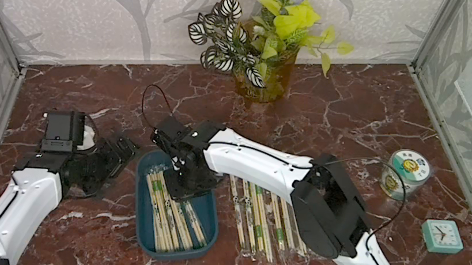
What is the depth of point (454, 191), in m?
0.973
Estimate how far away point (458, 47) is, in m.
1.106
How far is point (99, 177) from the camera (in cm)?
76.5
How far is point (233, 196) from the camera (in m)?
0.959
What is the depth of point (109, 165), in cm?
78.1
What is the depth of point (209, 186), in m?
0.876
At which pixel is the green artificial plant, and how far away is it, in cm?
(280, 25), 97.9 cm
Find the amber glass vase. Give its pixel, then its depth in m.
(275, 74), 1.184 m
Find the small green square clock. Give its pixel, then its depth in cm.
(439, 237), 88.2 cm
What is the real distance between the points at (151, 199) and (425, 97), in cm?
82.5
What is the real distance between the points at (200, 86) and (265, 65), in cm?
26.9
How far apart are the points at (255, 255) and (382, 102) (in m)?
0.560
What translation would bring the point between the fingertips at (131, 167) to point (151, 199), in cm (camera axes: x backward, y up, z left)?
-6.8, -8.1, -3.4
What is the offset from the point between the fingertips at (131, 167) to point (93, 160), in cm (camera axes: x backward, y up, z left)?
12.0, 3.1, 5.0
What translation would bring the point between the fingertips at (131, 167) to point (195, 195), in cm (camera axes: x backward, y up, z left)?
0.5, -5.7, -13.2
